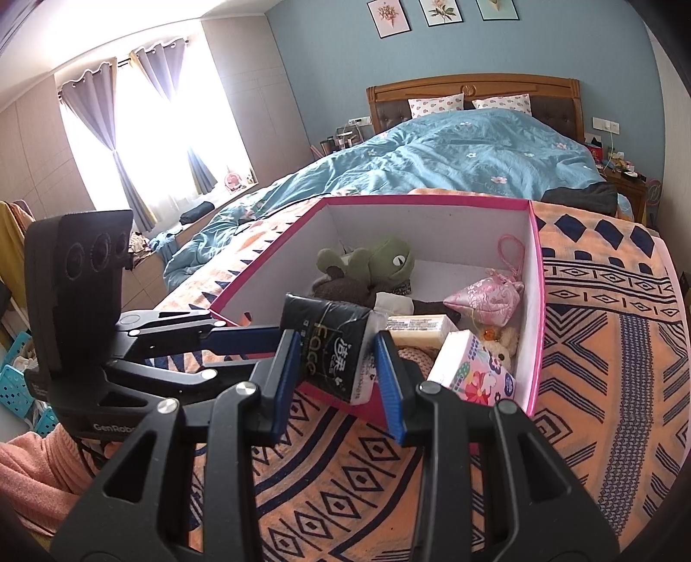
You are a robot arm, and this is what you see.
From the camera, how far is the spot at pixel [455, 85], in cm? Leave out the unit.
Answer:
146.4
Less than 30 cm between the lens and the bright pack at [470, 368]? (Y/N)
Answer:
Y
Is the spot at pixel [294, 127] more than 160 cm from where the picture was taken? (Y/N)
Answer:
Y
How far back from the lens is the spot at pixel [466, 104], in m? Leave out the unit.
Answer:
1.465
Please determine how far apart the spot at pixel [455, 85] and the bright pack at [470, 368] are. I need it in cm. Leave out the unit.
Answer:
211.4
